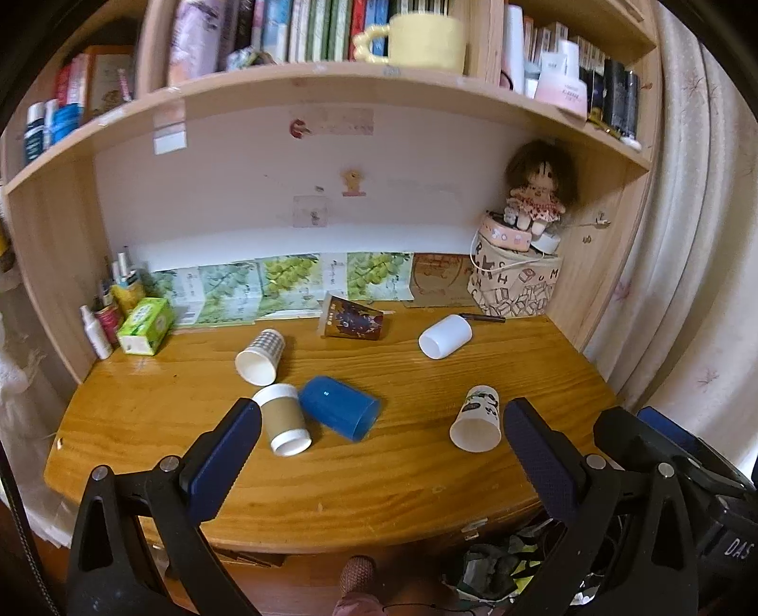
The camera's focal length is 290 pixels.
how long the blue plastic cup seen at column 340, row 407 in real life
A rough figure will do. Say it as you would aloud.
Eleven centimetres.
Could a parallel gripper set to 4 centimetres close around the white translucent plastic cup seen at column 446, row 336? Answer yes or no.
No.
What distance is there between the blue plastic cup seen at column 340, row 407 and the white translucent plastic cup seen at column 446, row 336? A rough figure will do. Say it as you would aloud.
Twenty-four centimetres.
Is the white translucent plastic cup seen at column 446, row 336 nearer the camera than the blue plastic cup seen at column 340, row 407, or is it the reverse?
The blue plastic cup.
